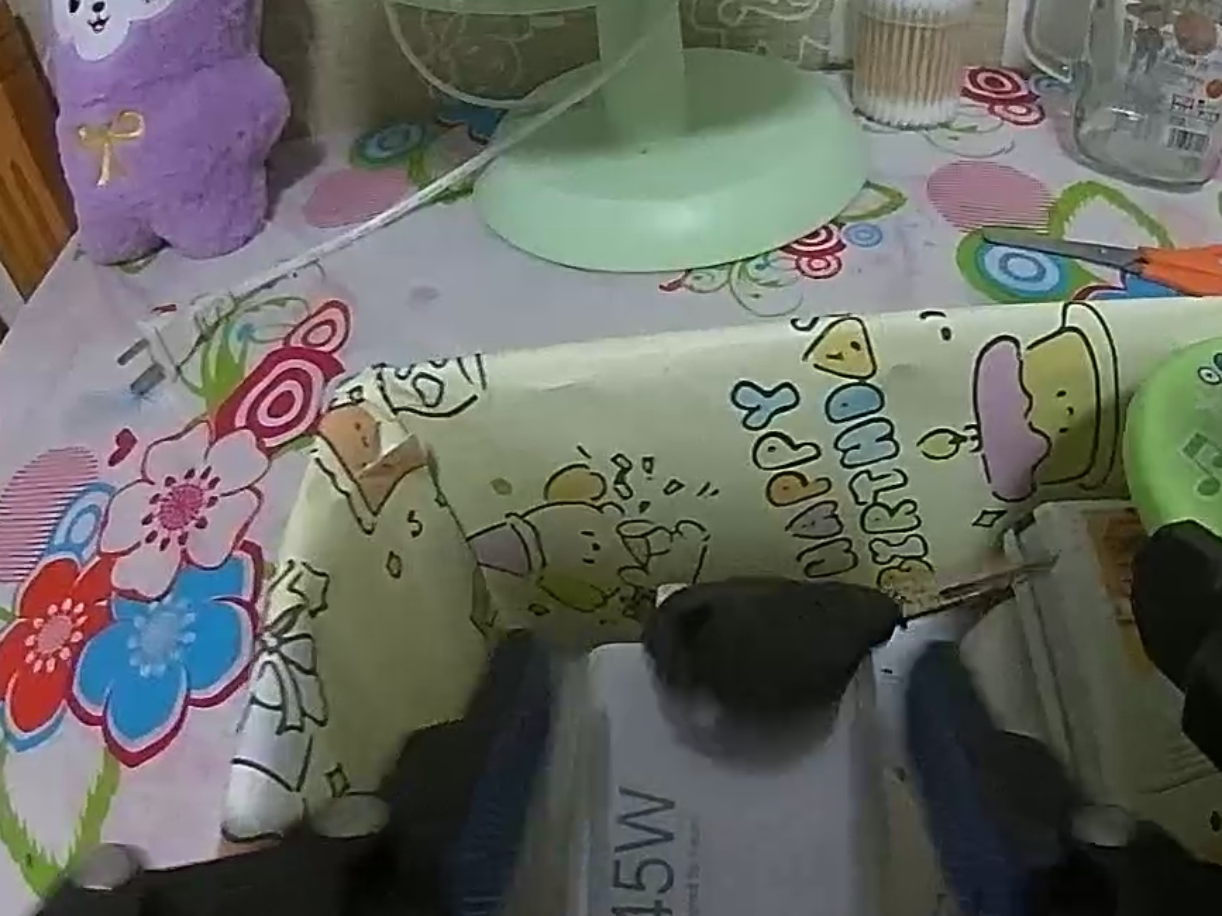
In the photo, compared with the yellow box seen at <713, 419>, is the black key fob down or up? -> Down
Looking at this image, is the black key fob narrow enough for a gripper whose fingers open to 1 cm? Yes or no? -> No
